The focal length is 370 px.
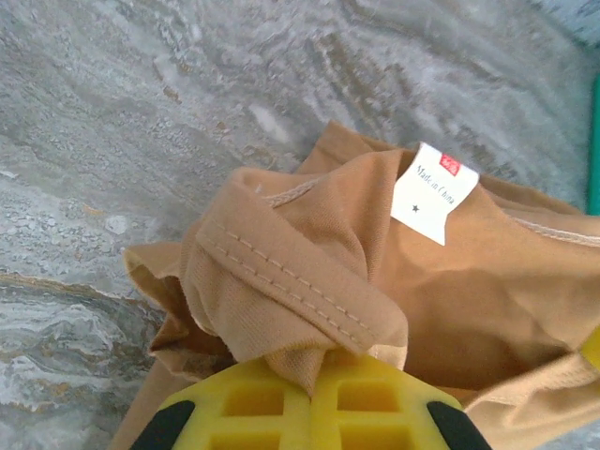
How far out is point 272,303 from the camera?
0.242ft

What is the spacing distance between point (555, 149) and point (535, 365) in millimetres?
375

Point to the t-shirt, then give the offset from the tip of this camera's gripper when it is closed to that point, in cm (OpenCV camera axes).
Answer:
(281, 272), offset (-0.6, -2.6, -1.9)

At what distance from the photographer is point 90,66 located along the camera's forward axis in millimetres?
196

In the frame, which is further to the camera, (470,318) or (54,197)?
(54,197)

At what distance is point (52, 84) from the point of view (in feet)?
0.612

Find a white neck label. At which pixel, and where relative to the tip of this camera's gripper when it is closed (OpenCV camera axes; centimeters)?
(433, 192), offset (4.3, -4.6, 3.3)

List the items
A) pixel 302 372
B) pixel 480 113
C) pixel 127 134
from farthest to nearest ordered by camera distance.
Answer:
pixel 480 113
pixel 127 134
pixel 302 372

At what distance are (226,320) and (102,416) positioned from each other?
6.27 inches

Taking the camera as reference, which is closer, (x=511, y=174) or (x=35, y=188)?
(x=35, y=188)

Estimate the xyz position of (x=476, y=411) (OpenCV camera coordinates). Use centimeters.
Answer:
(6.7, 7.2, 14.2)

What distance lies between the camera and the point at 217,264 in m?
0.078

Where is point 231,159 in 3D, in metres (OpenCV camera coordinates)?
(-0.046, -0.041, 0.231)

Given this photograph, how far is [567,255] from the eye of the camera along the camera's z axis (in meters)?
0.138

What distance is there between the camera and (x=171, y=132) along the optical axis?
21.4 cm

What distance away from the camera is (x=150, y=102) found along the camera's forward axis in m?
0.209

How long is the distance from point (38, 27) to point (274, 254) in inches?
7.91

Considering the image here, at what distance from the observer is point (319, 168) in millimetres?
248

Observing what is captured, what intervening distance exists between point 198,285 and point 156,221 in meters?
0.141
